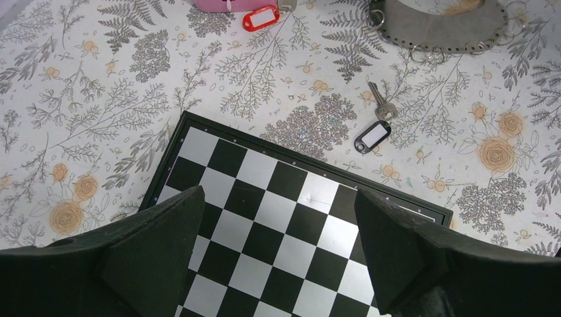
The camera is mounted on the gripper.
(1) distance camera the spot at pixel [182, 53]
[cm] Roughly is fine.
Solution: 36 cm
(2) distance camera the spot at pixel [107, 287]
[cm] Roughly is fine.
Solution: 7 cm
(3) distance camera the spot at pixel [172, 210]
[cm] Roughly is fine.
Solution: 11 cm
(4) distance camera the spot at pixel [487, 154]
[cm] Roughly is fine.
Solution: 33 cm
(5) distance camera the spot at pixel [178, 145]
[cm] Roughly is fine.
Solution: 32 cm
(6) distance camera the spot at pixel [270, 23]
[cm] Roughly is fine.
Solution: 36 cm
